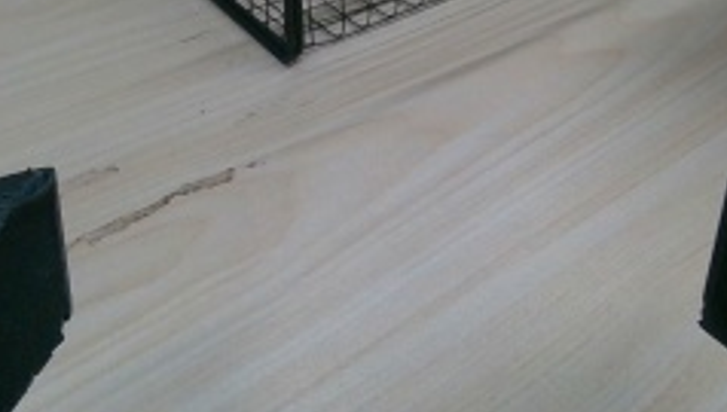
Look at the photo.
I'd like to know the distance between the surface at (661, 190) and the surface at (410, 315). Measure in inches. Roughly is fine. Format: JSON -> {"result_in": 3}
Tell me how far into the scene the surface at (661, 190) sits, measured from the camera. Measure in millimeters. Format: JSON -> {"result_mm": 194}
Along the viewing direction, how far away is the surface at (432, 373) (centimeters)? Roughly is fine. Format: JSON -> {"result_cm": 15}
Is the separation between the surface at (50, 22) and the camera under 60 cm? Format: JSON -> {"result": true}
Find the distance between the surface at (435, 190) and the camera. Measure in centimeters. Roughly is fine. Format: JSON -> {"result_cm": 20}
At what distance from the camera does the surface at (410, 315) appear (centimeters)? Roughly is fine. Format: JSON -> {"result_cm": 17}
